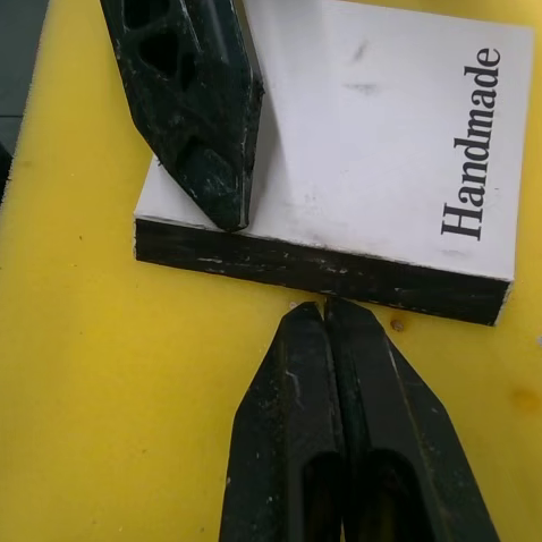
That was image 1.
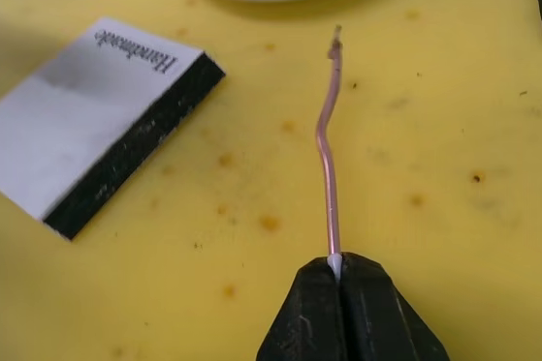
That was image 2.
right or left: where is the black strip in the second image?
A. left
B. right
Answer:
A
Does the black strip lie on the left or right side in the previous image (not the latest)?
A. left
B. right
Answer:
B
